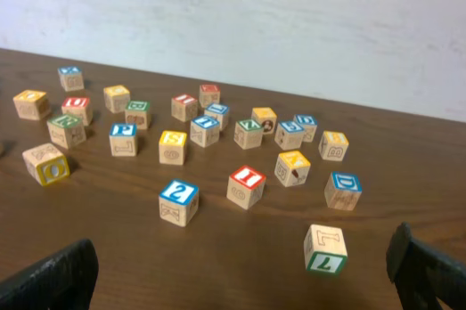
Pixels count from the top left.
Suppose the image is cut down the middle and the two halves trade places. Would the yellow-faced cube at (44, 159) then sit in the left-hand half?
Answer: no
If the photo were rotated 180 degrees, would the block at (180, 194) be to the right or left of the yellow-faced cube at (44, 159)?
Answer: left
